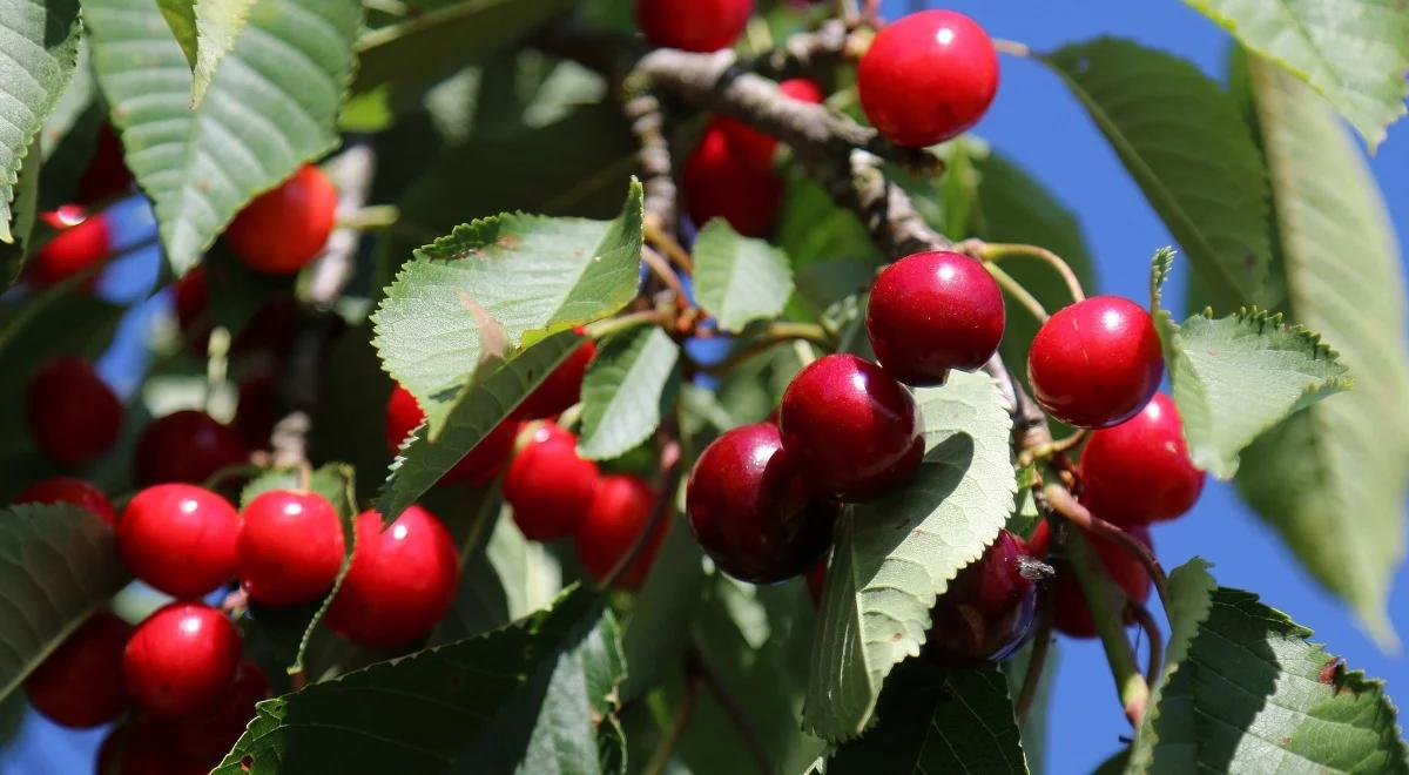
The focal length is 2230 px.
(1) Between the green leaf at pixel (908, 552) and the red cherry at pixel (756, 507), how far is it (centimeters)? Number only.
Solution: 2.6
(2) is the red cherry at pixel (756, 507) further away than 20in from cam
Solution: no
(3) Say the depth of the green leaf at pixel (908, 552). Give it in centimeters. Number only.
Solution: 30.0
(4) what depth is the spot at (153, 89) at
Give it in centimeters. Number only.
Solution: 36.4
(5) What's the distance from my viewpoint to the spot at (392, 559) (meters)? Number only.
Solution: 0.349
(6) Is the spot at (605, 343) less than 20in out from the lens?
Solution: yes
